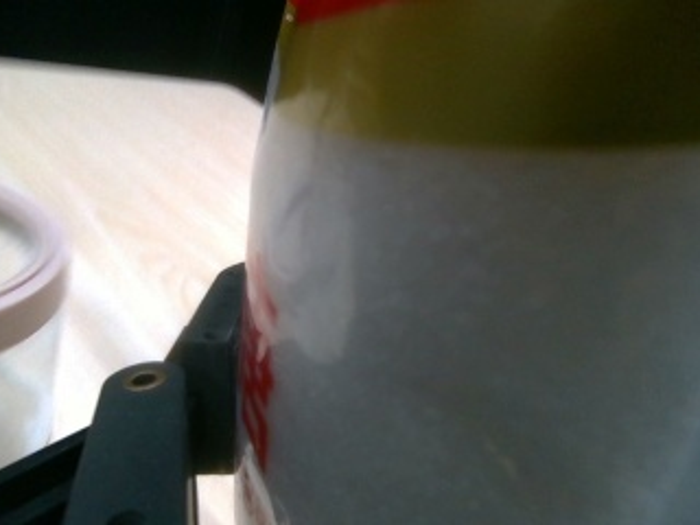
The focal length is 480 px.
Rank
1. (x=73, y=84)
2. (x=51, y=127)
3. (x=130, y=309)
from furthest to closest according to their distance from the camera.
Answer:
(x=73, y=84) → (x=51, y=127) → (x=130, y=309)

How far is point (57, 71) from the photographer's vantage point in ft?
1.506

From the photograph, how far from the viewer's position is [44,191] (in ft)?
1.005

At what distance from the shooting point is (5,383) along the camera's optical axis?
190 mm

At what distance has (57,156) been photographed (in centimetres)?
34.4

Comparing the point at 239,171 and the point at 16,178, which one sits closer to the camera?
the point at 16,178

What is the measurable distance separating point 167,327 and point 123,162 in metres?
0.184

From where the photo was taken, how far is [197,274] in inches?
12.05

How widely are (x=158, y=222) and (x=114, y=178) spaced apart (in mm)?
59

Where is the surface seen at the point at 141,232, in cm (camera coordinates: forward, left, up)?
(31.5, 14.2, 2.0)

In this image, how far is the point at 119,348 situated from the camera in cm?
23.4

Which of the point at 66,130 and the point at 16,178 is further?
the point at 66,130

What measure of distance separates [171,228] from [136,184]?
5.7 centimetres

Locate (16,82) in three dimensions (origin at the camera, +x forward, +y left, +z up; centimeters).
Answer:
(40.8, 30.0, 16.3)

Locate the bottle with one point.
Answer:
(517, 305)

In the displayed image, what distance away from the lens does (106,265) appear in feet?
0.905

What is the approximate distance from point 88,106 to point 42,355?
30.7 centimetres

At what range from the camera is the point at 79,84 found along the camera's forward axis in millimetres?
457
